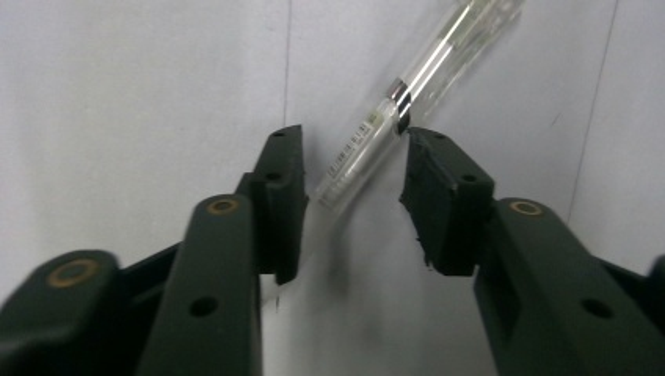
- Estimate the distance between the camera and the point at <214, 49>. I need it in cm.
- 10.5 centimetres
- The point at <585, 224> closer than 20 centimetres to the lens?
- yes
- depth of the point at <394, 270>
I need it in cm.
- 11.6 centimetres
